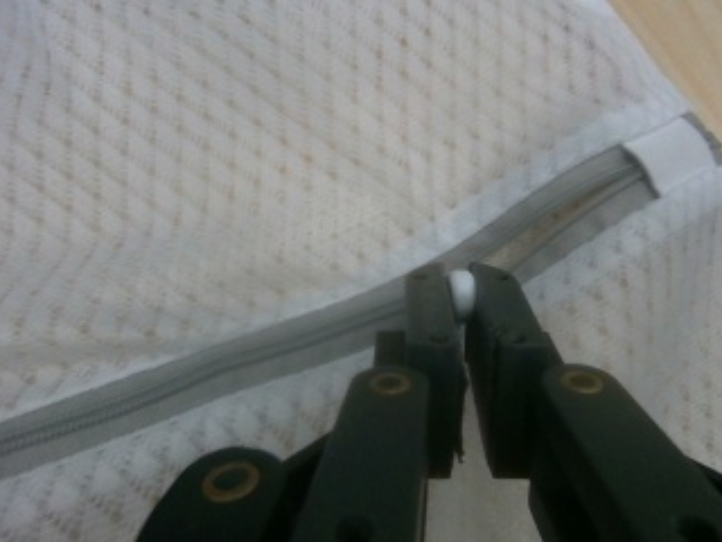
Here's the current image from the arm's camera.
Operator: Does the white fabric tag at [671, 152] measure wider than 1.2 inches? Return a boolean.
Robot: False
Operator: Where is the zipper at [109, 412] relative to the white fabric tag at [671, 152] in the image, left or right?
Robot: Left
Operator: Which vertical direction in the frame gets the zipper at [109, 412] over to the white fabric tag at [671, 152]?
Robot: Up
